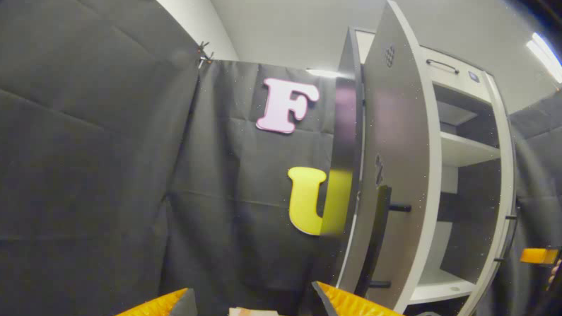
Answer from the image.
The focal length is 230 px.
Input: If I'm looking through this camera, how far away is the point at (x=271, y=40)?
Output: About 2375 millimeters
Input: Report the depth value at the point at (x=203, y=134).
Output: About 1016 millimeters
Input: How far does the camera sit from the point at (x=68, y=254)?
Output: About 387 millimeters
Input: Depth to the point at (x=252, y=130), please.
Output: About 1063 millimeters
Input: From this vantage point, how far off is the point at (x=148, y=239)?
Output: About 753 millimeters
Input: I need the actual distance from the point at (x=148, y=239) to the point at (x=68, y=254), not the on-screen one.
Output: About 381 millimeters
